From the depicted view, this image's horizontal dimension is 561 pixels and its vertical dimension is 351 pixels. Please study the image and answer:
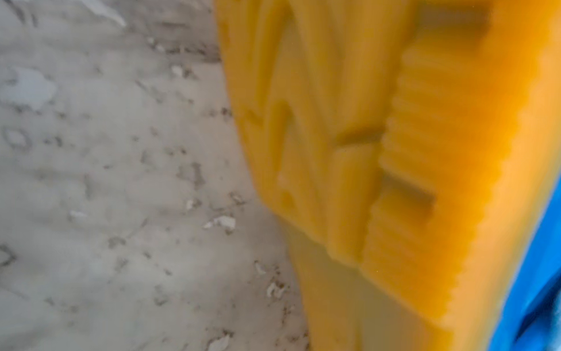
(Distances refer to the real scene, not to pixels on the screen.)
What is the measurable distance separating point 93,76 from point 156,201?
27 mm

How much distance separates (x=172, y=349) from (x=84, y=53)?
0.067 meters

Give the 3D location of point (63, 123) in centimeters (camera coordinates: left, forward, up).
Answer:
(4.3, 9.6, 0.9)

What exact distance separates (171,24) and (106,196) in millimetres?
39

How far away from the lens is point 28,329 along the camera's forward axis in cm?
9.5

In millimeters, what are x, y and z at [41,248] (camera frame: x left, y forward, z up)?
(49, 95, -16)

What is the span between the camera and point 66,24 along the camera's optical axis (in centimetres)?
9.5

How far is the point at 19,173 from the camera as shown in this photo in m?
0.093

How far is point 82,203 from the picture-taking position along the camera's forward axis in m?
0.097

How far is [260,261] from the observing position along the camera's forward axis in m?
0.113

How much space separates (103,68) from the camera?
0.098 m

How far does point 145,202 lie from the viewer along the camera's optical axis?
10.1 centimetres

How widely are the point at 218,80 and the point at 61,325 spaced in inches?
2.53

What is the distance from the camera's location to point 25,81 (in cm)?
9.3

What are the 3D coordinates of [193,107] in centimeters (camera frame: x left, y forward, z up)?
(1.9, 10.4, 1.4)

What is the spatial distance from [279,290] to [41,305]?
55mm

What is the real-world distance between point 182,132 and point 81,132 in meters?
0.020

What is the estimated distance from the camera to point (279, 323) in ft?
0.381
